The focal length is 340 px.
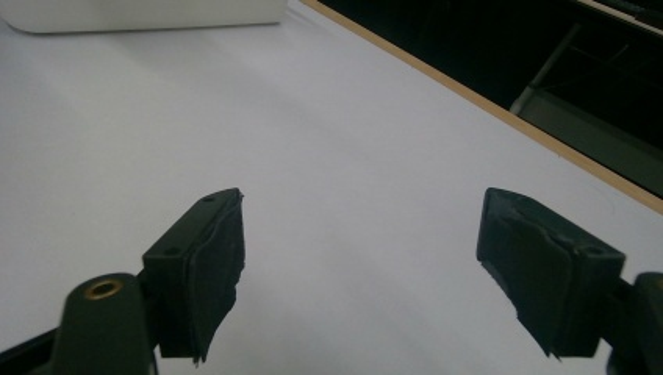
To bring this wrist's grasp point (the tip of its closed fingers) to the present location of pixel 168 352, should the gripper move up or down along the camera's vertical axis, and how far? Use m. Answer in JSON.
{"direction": "down", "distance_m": 0.027}

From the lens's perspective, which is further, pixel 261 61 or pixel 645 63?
pixel 645 63

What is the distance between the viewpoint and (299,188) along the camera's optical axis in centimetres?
22.1

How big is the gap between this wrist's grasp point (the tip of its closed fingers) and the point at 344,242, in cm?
9.0

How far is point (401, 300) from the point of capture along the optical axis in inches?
7.12

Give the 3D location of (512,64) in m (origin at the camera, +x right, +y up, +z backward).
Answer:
(0.848, 0.574, -1.581)

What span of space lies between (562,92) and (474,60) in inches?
16.67

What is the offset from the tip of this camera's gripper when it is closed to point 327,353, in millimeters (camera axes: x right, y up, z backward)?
(-10, -68, -38)

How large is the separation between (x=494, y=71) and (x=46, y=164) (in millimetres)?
1834

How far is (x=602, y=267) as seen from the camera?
0.208 ft

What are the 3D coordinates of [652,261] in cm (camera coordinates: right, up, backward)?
(25.5, -5.9, -26.8)

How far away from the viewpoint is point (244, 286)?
163 mm

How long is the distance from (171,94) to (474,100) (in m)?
0.38

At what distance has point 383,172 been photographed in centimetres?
25.8

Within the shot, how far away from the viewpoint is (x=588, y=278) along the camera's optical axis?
64 millimetres

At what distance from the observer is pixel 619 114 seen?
146.7cm

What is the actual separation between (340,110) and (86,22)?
0.22 meters

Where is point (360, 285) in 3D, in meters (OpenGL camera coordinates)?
(0.016, -0.052, -0.181)

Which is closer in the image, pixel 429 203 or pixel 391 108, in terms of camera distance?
pixel 429 203

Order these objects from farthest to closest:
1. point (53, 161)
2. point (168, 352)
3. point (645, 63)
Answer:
point (645, 63) > point (53, 161) > point (168, 352)

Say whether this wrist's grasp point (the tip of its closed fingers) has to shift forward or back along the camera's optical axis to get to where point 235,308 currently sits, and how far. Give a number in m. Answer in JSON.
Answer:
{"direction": "forward", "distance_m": 0.041}

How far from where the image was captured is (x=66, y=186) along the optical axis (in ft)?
0.57

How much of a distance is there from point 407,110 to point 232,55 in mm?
179

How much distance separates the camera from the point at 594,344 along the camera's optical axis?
69 mm

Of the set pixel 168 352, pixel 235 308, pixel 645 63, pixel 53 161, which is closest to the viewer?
pixel 168 352

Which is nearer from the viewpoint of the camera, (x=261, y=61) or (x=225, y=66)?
(x=225, y=66)

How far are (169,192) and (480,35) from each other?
1.81 m
